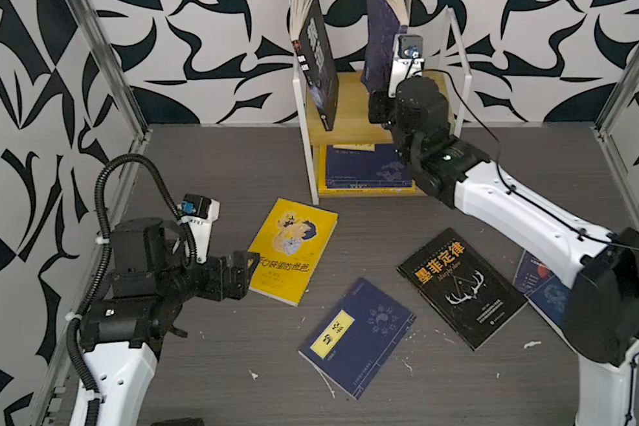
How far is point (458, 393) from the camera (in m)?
0.837
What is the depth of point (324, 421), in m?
0.807
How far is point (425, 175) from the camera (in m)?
0.643
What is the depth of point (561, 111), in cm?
124.8
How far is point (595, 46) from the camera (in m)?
1.126
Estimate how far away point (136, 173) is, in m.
1.190
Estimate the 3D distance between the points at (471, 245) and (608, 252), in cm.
48.2
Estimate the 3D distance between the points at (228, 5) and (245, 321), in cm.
64.4
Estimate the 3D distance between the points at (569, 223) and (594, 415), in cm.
27.5
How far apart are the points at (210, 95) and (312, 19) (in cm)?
45.9
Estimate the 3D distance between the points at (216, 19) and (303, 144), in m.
0.369
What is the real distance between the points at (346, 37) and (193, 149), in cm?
49.5
